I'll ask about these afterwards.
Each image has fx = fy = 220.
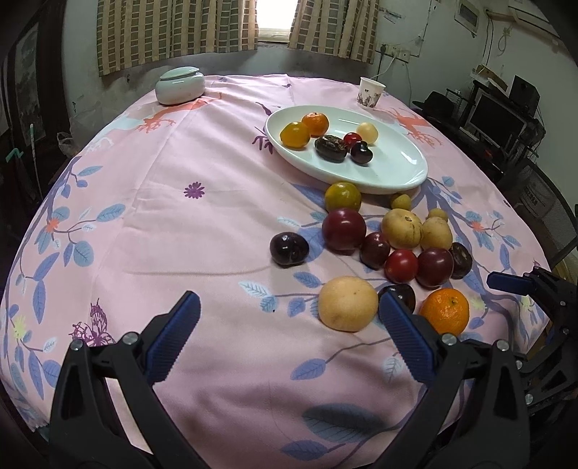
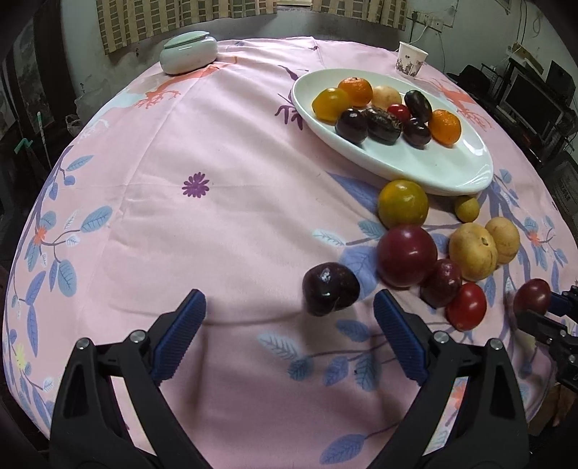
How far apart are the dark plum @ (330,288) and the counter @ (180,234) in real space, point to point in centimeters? 11.1
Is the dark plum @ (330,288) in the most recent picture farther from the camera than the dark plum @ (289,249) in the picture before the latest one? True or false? False
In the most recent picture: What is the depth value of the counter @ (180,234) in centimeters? 14.9
